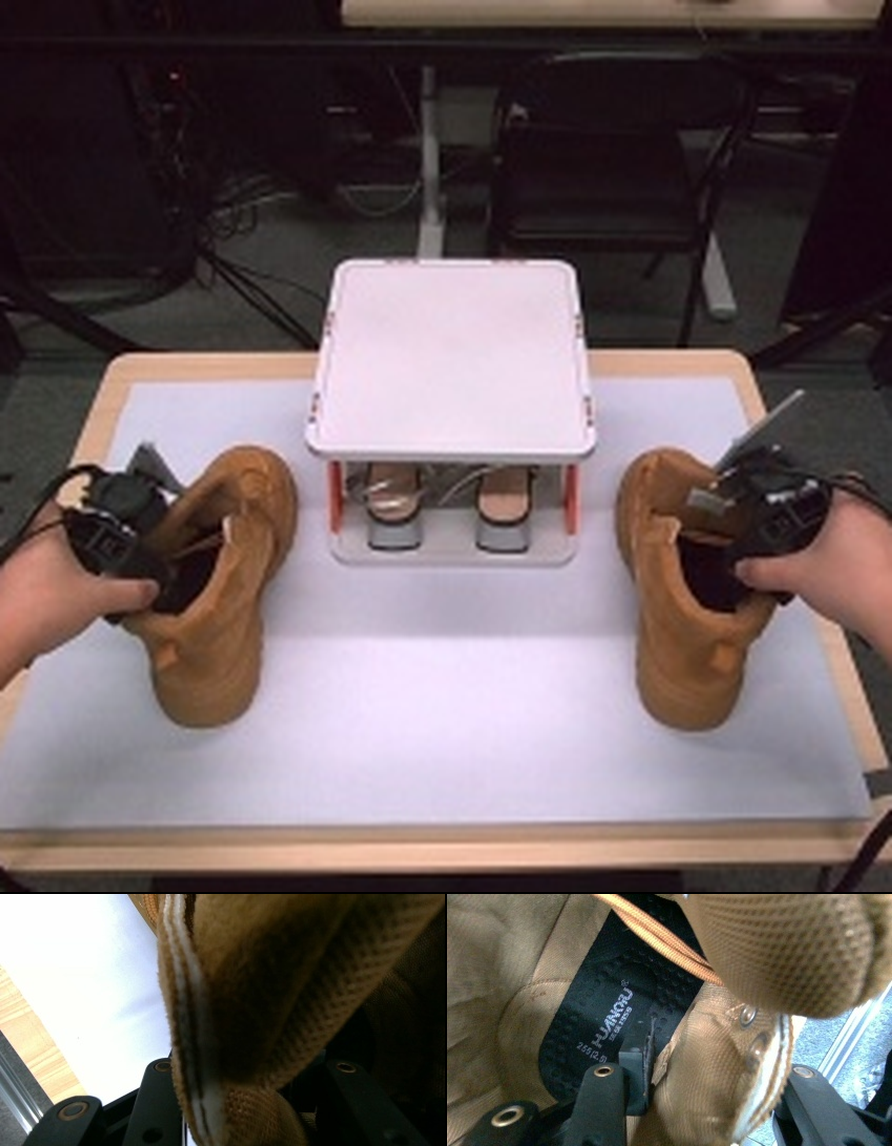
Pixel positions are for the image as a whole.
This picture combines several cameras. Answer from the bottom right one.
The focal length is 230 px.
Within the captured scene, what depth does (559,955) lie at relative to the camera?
0.384 ft

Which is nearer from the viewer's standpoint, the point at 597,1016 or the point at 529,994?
the point at 529,994

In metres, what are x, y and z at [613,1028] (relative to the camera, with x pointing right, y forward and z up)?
(-0.035, 0.145, -0.006)

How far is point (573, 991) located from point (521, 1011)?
3.3cm

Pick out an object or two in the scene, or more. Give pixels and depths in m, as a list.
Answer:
- black insole (604, 1015): 0.144 m

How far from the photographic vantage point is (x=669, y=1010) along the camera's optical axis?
0.478ft

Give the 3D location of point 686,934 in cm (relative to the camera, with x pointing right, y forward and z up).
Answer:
(1.1, 14.7, 5.5)

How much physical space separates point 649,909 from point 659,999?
0.057m

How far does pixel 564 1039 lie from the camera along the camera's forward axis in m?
0.144

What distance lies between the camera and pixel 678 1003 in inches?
5.74

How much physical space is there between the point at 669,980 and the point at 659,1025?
29mm

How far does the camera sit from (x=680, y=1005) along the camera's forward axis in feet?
0.479

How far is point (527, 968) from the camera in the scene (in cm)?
11.0

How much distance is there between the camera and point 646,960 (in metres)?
0.144

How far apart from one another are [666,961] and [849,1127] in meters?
0.119

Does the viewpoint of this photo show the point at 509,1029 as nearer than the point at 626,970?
Yes

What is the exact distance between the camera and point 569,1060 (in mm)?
145

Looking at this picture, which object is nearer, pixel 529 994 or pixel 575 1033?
pixel 529 994
